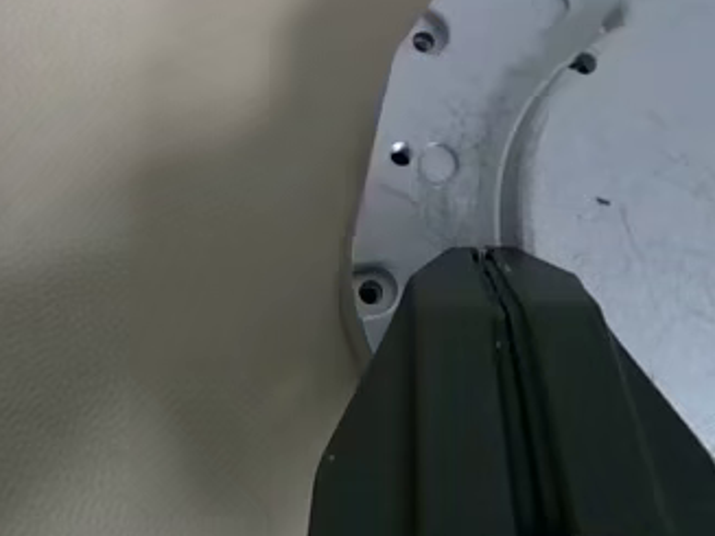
Compare the depth of the point at (x=278, y=154) and the point at (x=517, y=351); which is closer to the camera? Answer in JSON.
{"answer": "point at (x=517, y=351)"}
Compared with the point at (x=584, y=464), is the point at (x=230, y=362) farther from the camera? Answer in JSON.
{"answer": true}
Estimate the camera's range to the point at (x=42, y=412). Report lengths in cm. Round it. Answer in JSON.
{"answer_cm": 11}
What distance separates the point at (x=705, y=125) from the camera (cm)? Round it. Answer in JSON.
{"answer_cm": 11}
What is the distance between the camera and the point at (x=280, y=82) (cm)? Round it. Answer in JSON.
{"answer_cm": 12}
